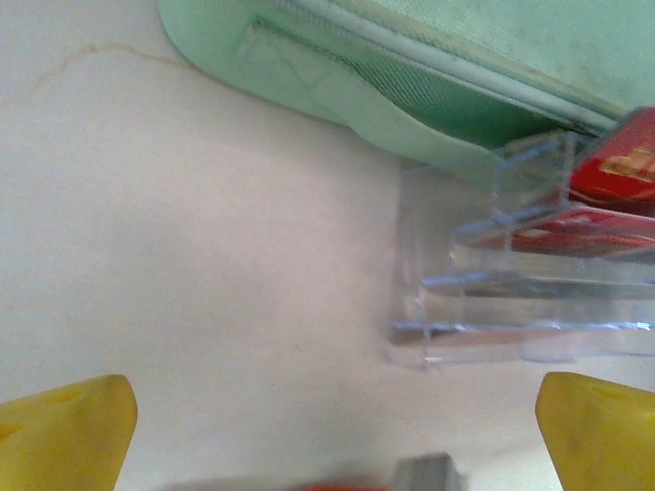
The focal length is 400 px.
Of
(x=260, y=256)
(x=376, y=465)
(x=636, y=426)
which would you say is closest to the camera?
(x=636, y=426)

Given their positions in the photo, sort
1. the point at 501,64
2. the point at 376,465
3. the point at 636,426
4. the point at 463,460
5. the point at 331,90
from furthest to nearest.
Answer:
1. the point at 463,460
2. the point at 376,465
3. the point at 331,90
4. the point at 501,64
5. the point at 636,426

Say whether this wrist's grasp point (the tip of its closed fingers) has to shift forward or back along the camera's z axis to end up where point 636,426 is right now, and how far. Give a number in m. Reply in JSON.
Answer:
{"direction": "back", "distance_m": 0.028}

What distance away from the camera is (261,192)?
0.186m

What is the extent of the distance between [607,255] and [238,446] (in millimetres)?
195

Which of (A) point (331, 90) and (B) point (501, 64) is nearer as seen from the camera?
(B) point (501, 64)

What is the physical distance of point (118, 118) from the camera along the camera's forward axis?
0.161m

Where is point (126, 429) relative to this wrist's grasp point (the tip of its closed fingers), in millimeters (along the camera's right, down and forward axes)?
(-48, 7, -2)

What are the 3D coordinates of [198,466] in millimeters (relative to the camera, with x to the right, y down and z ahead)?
(-58, 99, 178)

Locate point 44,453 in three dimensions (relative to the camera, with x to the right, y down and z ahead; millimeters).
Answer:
(-48, 35, 67)

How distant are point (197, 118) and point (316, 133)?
0.056 meters

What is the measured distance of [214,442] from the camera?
18.1 cm

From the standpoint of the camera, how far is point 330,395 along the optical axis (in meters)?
0.203

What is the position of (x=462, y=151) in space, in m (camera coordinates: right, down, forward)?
(0.055, -0.038, 0.165)

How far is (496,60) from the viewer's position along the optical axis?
12.8 centimetres

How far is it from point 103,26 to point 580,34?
182 mm

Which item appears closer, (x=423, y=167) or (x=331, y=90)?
(x=331, y=90)

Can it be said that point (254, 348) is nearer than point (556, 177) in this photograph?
No

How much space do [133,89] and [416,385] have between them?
0.201 m

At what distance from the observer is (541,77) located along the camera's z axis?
13.8 cm

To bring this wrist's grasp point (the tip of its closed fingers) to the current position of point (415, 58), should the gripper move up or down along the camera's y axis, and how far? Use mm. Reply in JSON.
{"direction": "up", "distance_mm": 91}

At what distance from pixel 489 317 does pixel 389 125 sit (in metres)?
0.145

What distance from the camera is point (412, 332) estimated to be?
0.222 m

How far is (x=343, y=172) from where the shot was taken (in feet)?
0.662

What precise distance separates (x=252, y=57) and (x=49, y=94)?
79 mm

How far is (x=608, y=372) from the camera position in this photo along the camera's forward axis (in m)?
0.293

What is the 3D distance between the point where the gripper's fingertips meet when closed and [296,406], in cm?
11.3
